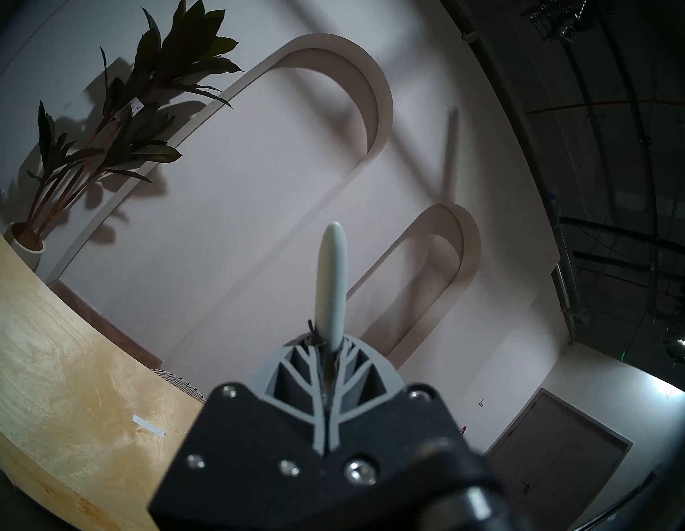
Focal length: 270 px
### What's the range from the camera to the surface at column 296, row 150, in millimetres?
Approximately 1624 millimetres.

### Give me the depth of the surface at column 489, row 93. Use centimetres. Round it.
189 centimetres, roughly.

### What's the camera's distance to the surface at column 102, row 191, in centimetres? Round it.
Looks like 111 centimetres.

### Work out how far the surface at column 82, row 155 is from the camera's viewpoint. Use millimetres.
849 millimetres or so.

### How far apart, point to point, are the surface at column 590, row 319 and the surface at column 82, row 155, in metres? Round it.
That's roughly 5.82 metres.

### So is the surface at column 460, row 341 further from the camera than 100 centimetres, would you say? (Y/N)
Y

